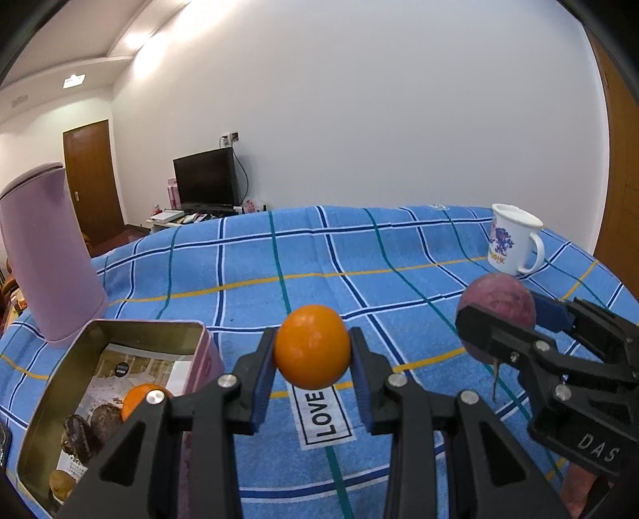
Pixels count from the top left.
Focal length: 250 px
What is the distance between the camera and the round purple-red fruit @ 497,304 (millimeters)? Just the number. 93
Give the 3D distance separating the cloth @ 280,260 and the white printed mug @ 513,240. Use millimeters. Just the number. 356
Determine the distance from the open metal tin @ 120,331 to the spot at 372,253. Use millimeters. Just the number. 336
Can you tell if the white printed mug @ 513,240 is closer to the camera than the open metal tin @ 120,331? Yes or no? No.
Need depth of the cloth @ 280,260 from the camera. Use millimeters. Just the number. 330
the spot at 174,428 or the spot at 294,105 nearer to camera spot at 174,428
